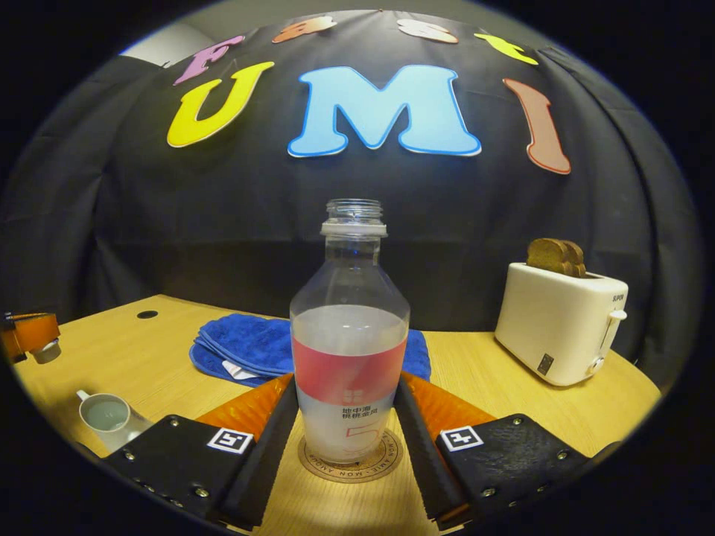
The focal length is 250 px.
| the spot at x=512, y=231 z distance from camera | 37.5 centimeters |
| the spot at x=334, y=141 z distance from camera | 38.8 centimeters |
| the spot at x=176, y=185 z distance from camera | 42.8 centimeters |
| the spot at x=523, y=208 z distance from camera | 36.4 centimeters |
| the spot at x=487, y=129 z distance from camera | 34.8 centimeters |
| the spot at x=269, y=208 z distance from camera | 42.5 centimeters |
